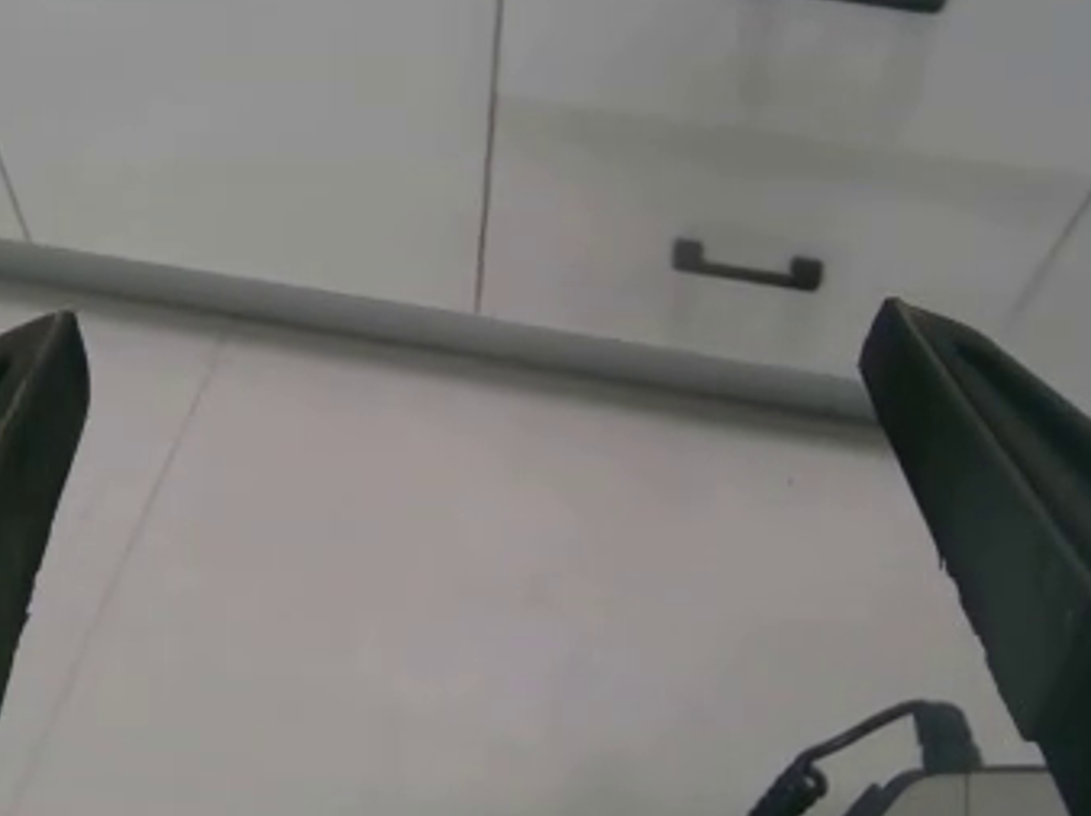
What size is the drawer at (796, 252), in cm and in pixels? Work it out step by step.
Real span ≈ 36.2 cm
Edge pixels: (488, 211), (1029, 284)
Apparent span = √((1029 − 488)² + (284 − 211)²) = 546 px
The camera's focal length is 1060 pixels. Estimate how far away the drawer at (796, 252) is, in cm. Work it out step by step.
Distance from the camera = focal length × real span ÷ apparent span = 1060 × 36.2 ÷ 546 = 70.3 cm
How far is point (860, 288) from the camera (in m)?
0.723
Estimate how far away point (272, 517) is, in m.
0.808
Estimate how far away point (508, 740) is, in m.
0.710
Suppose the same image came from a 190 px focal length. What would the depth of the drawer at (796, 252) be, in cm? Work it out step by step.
Distance from the camera = focal length × real span ÷ apparent span = 190 × 36.2 ÷ 546 = 12.6 cm
